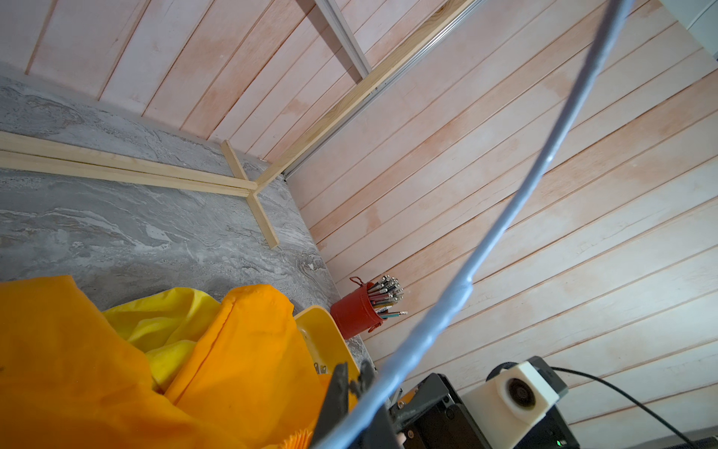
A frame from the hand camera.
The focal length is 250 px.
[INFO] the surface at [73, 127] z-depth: 35 centimetres
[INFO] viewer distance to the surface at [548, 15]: 61 centimetres
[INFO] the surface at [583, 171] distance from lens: 58 centimetres
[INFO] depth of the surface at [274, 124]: 67 centimetres
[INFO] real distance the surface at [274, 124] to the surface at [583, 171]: 77 centimetres
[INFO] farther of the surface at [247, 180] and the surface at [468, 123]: the surface at [468, 123]
